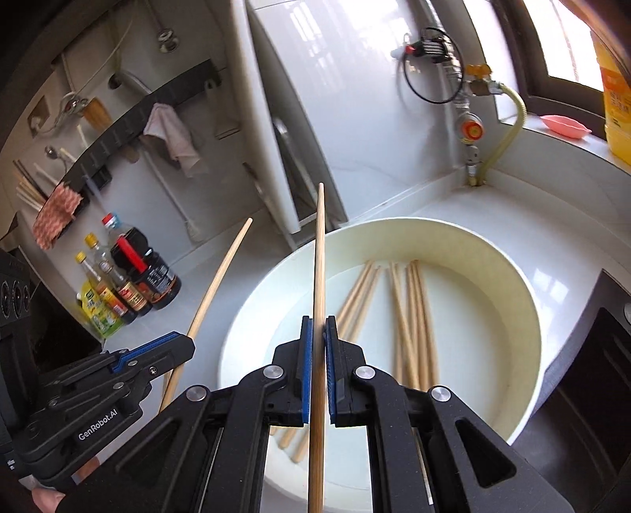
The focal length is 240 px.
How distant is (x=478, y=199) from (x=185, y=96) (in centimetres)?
61.2

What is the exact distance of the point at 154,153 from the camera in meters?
0.412

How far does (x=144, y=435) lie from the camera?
1.72 inches

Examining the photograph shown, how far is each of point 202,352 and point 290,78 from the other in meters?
0.428

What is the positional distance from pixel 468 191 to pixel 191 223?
62.0cm

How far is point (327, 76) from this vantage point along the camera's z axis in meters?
0.252

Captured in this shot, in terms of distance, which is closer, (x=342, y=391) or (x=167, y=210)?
(x=342, y=391)

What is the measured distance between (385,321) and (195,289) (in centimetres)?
43.7

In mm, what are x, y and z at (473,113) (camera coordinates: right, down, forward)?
(294, -293, 311)

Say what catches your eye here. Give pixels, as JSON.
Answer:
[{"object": "white basin", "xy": [525, 292]}, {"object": "stove", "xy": [592, 355]}]

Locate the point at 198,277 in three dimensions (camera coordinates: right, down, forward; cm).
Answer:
(-28.7, 1.9, 54.0)

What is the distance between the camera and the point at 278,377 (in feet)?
0.247

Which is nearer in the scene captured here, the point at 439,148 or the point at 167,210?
the point at 439,148

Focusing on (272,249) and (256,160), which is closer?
(256,160)

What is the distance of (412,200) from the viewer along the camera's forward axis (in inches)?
15.38

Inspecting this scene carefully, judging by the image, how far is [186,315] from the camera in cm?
44.4

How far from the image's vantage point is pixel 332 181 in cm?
34.2

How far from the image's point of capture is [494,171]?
349 millimetres
